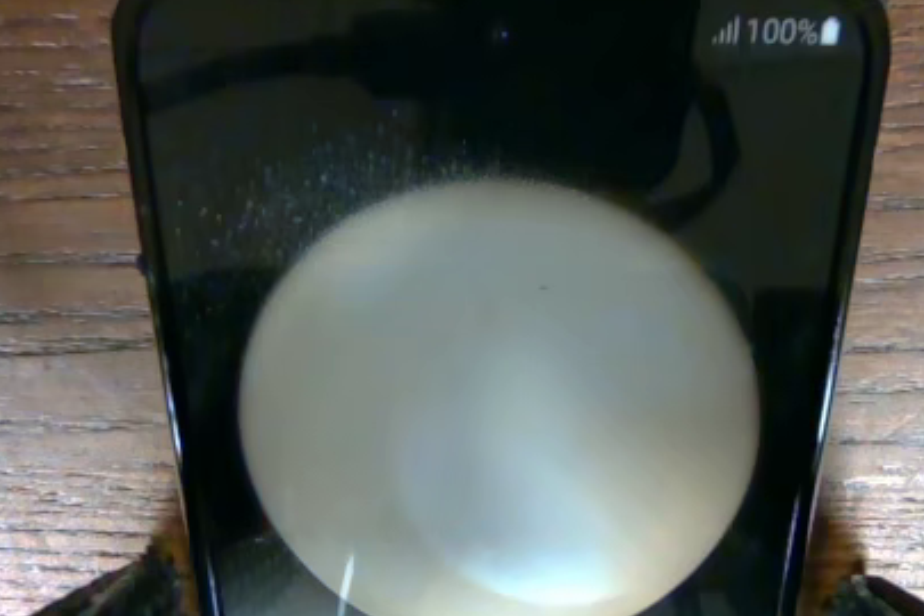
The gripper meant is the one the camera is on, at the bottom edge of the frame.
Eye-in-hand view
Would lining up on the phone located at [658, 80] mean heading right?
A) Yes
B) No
A) Yes
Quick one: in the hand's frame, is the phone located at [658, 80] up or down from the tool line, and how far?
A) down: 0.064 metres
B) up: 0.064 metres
B) up: 0.064 metres
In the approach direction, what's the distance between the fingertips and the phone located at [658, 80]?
0.005 metres
